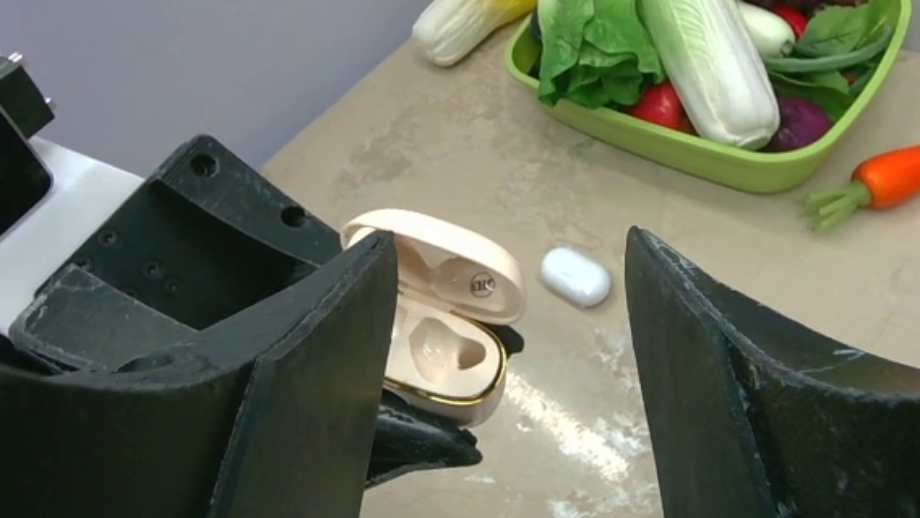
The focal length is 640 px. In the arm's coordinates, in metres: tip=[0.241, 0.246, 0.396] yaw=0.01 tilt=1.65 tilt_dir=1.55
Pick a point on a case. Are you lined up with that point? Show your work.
Case: at (455, 356)
Spot straight below the gripper: (528, 287)
Offset right in the image ≈ -0.022 m
Offset up in the image ≈ -0.012 m
Image right, in the arm's axes = (cos(yaw), sin(yaw)) = (cos(0.01), sin(0.01)) = (1.000, 0.010)
Image up, in the arm's axes = (-sin(yaw), cos(yaw)) = (-0.010, 1.000)
Move = offset right × image right + offset up × image up = -0.022 × (1.000, 0.010) + (-0.012) × (-0.010, 1.000) = (-0.022, -0.012) m
Goal = tip + move = (0.241, 0.246) + (-0.022, -0.012) = (0.219, 0.234) m
Length of the move = √((-0.022)² + (-0.012)²) = 0.025 m
Lined up (within 0.02 m)? 0.025 ≥ 0.02, so no
